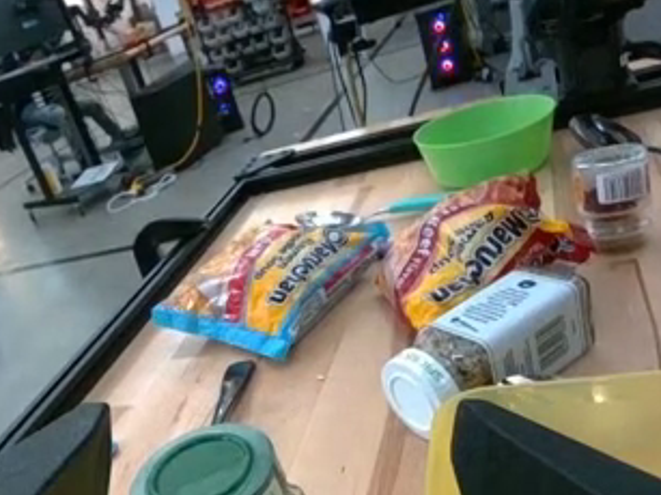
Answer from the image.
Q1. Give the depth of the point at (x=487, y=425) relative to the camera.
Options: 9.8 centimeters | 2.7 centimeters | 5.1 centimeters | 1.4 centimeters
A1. 9.8 centimeters

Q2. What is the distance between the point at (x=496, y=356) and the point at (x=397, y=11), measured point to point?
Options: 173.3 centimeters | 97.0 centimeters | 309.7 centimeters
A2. 97.0 centimeters

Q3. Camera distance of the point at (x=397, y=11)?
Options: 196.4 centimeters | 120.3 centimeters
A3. 120.3 centimeters

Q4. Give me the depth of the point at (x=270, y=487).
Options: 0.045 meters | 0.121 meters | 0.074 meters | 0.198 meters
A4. 0.198 meters

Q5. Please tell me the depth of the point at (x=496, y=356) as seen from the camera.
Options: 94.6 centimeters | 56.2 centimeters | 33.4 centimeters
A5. 33.4 centimeters

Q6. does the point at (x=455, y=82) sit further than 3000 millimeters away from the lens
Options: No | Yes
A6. Yes

